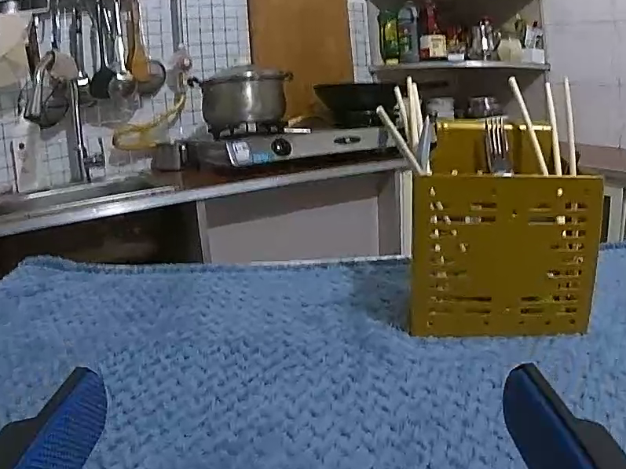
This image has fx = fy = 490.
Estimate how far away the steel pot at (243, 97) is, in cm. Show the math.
True size ≈ 23.7 cm
Edges: (202, 104), (284, 95)
Size in the image = √((284 − 202)² + (104 − 95)²) = 82 px
Distance = focal length × true size / size in the image = 490 × 23.7 / 82 = 141.6 cm
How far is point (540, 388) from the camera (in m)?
0.090
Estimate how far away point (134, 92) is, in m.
1.457
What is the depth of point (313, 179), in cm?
121.8
